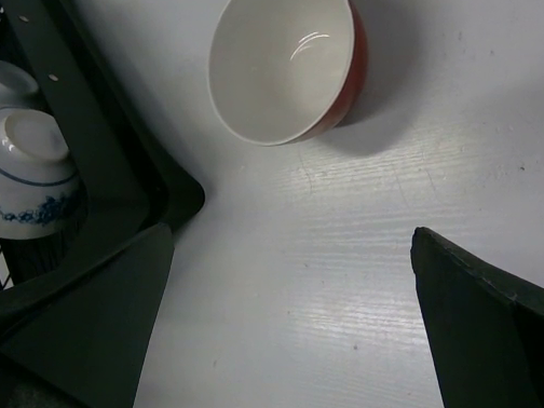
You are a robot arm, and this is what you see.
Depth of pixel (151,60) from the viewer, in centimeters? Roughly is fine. roughly 44 cm
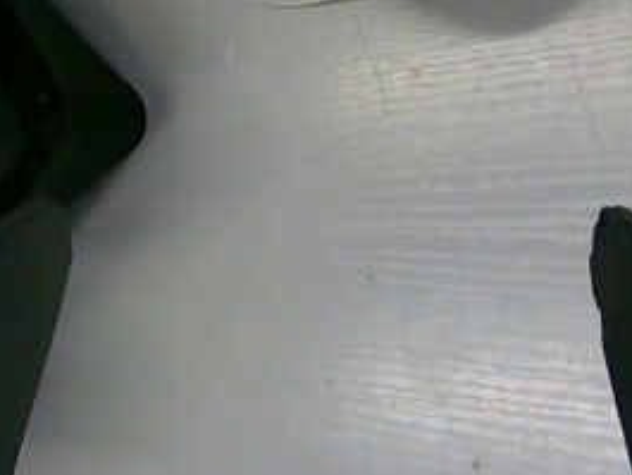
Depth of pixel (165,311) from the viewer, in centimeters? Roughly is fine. roughly 39 cm
